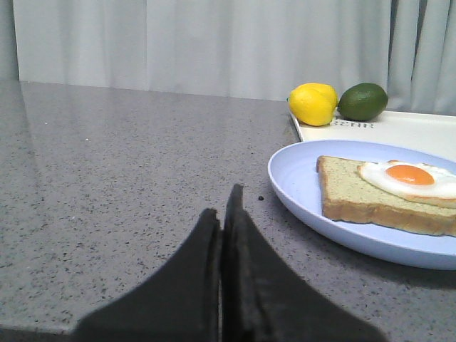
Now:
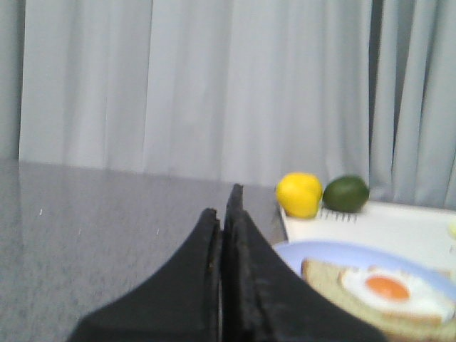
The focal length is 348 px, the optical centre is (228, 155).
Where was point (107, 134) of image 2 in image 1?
[107, 49]
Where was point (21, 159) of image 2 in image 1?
[22, 79]
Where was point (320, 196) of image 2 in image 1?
[336, 104]
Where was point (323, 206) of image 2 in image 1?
[337, 116]
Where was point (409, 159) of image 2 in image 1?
[431, 65]
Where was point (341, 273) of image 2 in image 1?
[360, 166]
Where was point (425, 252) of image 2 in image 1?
[446, 152]
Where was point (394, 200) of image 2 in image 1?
[412, 109]
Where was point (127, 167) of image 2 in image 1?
[131, 84]
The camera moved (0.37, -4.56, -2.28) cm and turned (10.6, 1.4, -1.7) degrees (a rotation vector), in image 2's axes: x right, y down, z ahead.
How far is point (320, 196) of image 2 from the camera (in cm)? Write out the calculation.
Same point in image 1: (336, 104)
Lens distortion: small
With the camera's turn undone = (336, 104) rotated by (-10.6, -1.4, 1.7) degrees = (326, 172)
Disparity in y = 172 - 196 = -24 px
Pixels from centre = 172 - 155 = 17 px
Depth = (focal length * move down - pixels from centre * move ahead) / disparity = (348 * (-4.56) - 17 * (-2.28)) / (-24) = (-1586.88 - (-38.76)) / (-24) = -1548.12 / (-24) = 64.5 cm
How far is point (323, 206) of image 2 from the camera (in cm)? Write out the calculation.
Same point in image 1: (337, 116)
Lens distortion: small
With the camera's turn undone = (337, 116) rotated by (-10.6, -1.4, 1.7) degrees = (328, 184)
Disparity in y = 184 - 206 = -22 px
Pixels from centre = 184 - 155 = 29 px
Depth = (focal length * move down - pixels from centre * move ahead) / disparity = (348 * (-4.56) - 29 * (-2.28)) / (-22) = (-1586.88 - (-66.12)) / (-22) = -1520.76 / (-22) = 69.1 cm
